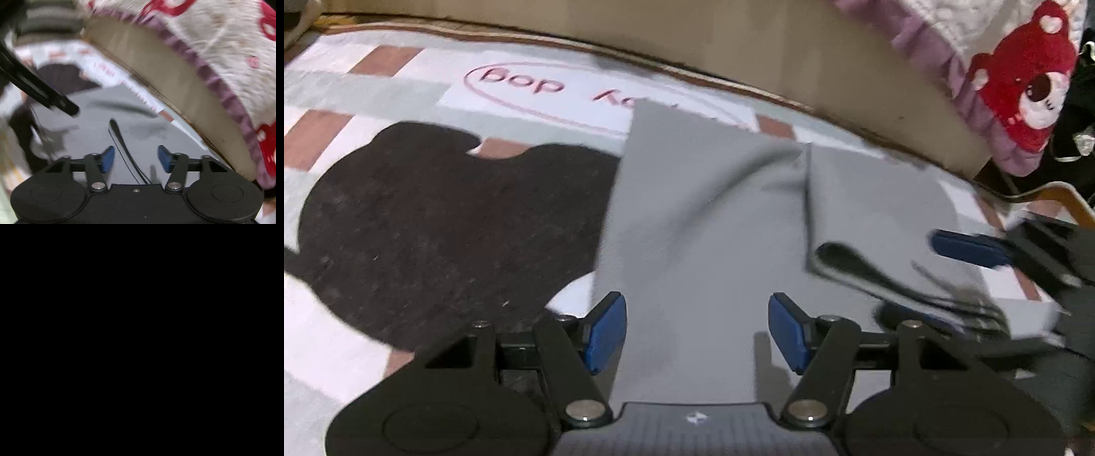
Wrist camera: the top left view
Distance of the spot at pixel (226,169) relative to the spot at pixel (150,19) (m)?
0.39 m.
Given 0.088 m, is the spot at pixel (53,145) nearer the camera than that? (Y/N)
N.
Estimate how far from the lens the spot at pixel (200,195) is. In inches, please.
2 in.
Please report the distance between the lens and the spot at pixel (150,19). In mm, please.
287 mm.
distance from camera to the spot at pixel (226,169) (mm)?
65 mm.
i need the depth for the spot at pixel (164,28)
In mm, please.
295 mm.
